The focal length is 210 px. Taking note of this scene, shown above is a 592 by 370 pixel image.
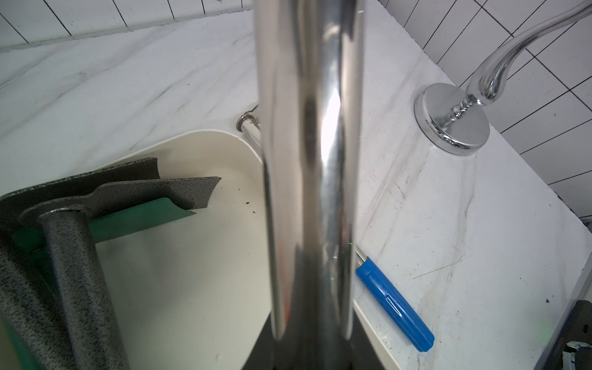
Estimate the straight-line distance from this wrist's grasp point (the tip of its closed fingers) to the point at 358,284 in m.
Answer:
0.186

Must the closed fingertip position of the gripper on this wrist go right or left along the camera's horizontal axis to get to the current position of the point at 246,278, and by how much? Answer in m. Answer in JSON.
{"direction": "left", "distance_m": 0.064}

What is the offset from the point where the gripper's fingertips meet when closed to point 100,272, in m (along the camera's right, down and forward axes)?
(-0.146, 0.008, 0.053)

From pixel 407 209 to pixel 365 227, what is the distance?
77 mm

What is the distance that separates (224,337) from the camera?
0.208 metres

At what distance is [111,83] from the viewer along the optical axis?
0.284 m

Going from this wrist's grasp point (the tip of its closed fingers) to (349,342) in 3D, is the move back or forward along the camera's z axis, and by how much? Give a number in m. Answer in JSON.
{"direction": "back", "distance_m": 0.031}

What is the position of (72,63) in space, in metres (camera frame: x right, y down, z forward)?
(-0.315, -0.156, 0.282)

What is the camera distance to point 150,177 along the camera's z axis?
205mm

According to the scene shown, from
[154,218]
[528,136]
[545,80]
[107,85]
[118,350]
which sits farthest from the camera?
[528,136]

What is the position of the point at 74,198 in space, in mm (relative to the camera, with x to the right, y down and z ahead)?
(-174, 9, 157)

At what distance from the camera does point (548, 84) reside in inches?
14.22

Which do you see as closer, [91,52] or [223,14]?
[91,52]

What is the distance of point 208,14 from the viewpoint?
1.212 ft

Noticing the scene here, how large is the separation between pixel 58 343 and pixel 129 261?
3.54 inches

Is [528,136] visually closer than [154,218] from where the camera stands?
No

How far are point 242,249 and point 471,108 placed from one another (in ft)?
1.503

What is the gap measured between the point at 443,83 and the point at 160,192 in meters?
0.497

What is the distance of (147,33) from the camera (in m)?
0.325

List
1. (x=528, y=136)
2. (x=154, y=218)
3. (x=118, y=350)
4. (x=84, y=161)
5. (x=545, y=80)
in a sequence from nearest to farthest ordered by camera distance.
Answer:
(x=118, y=350), (x=154, y=218), (x=84, y=161), (x=545, y=80), (x=528, y=136)

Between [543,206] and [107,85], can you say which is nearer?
[107,85]

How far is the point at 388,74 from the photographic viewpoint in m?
0.412

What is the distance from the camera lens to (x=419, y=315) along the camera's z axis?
0.850 feet

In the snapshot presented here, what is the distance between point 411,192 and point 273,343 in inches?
12.62

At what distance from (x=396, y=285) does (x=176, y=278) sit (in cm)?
25.8

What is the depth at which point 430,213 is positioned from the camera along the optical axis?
317 mm

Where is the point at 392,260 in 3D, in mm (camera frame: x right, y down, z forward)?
(118, 93, 278)
